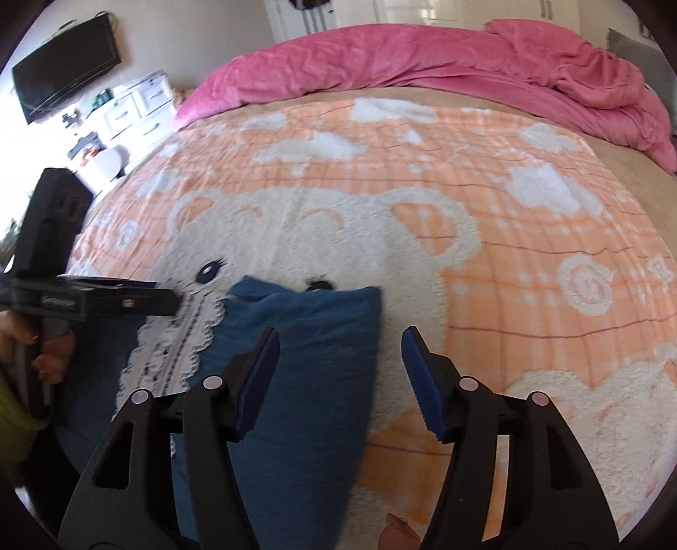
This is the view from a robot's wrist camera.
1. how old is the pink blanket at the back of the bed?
Can't tell its age from the photo.
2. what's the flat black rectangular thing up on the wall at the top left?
It looks like a wall-mounted TV.
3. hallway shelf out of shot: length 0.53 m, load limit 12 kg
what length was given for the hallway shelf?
0.53 m
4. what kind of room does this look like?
It looks like a bedroom, with a bed filling most of the view.
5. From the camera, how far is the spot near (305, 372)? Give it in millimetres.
approximately 132 mm
